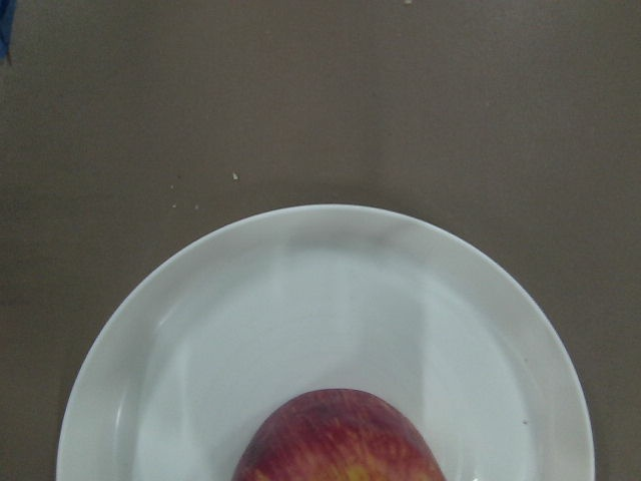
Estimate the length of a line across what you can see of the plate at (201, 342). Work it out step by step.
Real span ~ 17.9 cm
Edges: (94, 343), (562, 343)
Apparent span = 562 - 94 = 468 px
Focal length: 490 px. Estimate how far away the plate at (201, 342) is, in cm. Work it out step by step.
Depth = focal length * real span / apparent span = 490 * 17.9 / 468 = 18.7 cm
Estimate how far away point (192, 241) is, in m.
0.20
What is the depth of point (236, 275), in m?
0.19
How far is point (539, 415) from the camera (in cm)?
19.5
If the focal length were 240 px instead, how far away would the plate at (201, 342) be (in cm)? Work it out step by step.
Depth = focal length * real span / apparent span = 240 * 17.9 / 468 = 9.2 cm
